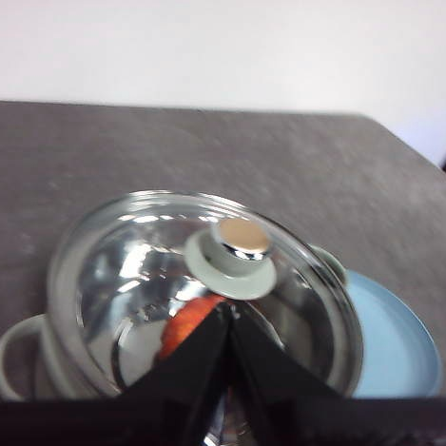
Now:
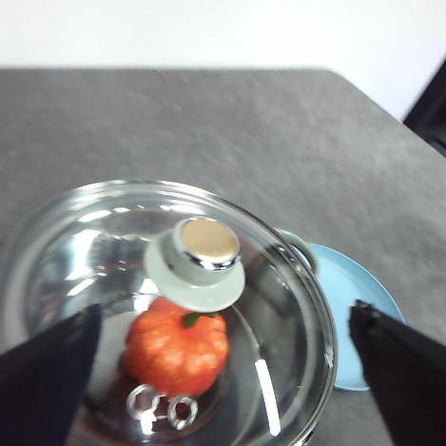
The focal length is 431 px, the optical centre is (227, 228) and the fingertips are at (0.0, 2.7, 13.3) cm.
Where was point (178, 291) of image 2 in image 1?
[214, 280]
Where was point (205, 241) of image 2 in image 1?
[239, 236]
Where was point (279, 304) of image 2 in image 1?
[306, 310]
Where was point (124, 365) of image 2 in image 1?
[158, 358]
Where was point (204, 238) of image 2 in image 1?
[239, 233]
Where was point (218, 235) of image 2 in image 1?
[251, 232]
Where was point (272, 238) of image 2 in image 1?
[301, 249]
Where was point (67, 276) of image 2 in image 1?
[114, 274]
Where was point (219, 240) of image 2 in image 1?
[252, 236]
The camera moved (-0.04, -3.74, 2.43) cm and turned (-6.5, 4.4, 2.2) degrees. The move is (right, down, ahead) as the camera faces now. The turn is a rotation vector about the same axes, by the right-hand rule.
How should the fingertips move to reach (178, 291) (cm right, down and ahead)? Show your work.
Same point in image 1: (214, 280)
Lens distortion: small
With the camera's turn undone = (214, 280) rotated by (6.5, -4.4, -2.2) degrees = (182, 232)
Shift in y = 232 − 291 = -59 px
Pixels from centre = 232 − 228 = 4 px
Depth = (focal length × move down − pixels from centre × move ahead) ÷ shift = (431 × (-3.74) − 4 × 2.43) ÷ (-59) = (-1611.94 − 9.72) ÷ (-59) = -1621.66 ÷ (-59) = 27.5 cm
Right of the camera = (x − centre x) × depth ÷ focal length = (178 − 227) × 27.5 ÷ 431 = -3.1 cm
Down from the camera = (y − centre y) × depth ÷ focal length = (291 − 228) × 27.5 ÷ 431 = 4.0 cm
Offset = (right, down, depth) − fingertips = (-3.1, 4.0, 27.5) − (0.0, 2.7, 13.3) = (-3.1, 1.3, 14.2) cm
Between the fingers? no
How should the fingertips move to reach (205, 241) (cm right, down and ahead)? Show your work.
Same point in image 1: (239, 236)
Lens distortion: small
With the camera's turn undone = (239, 236) rotated by (6.5, -4.4, -2.2) degrees = (205, 187)
Shift in y = 187 − 241 = -54 px
Pixels from centre = 187 − 228 = -41 px
Depth = (focal length × move down − pixels from centre × move ahead) ÷ shift = (431 × (-3.74) − (-41) × 2.43) ÷ (-54) = (-1611.94 − (-99.63)) ÷ (-54) = -1512.31 ÷ (-54) = 28.0 cm
Right of the camera = (x − centre x) × depth ÷ focal length = (205 − 227) × 28.0 ÷ 431 = -1.4 cm
Down from the camera = (y − centre y) × depth ÷ focal length = (241 − 228) × 28.0 ÷ 431 = 0.8 cm
Offset = (right, down, depth) − fingertips = (-1.4, 0.8, 28.0) − (0.0, 2.7, 13.3) = (-1.4, -1.9, 14.7) cm
Between the fingers? no
